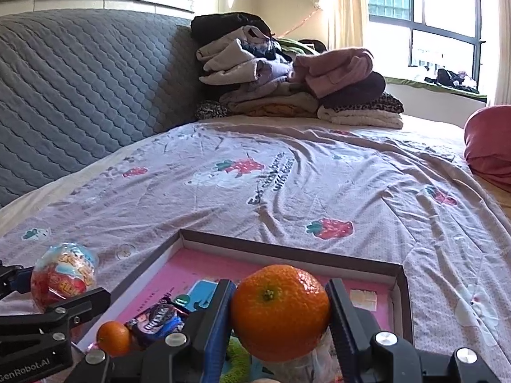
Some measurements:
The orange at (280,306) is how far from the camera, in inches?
It's roughly 3.8 in from the lens.
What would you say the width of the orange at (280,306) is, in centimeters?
I'd put it at 3.8 cm.
